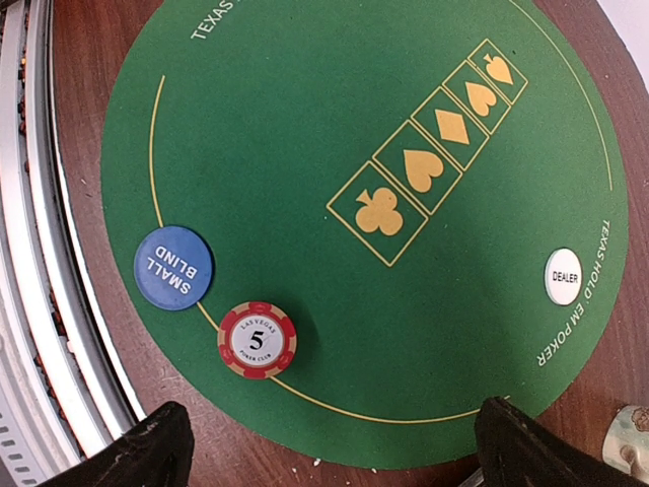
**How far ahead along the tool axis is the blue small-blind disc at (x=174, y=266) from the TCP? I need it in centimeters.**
I'd say 10.1 centimeters.

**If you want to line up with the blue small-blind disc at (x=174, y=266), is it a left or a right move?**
Going by the photo, left.

